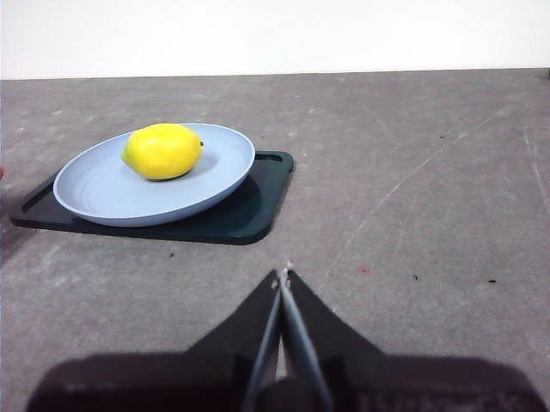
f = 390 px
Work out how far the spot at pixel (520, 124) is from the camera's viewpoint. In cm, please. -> 48.6 cm
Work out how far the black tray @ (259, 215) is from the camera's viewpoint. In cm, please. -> 35.2 cm
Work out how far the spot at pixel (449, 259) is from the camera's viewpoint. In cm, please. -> 29.8 cm
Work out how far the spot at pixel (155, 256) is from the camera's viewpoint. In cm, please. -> 32.7 cm
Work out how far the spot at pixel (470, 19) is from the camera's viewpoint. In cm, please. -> 65.0 cm
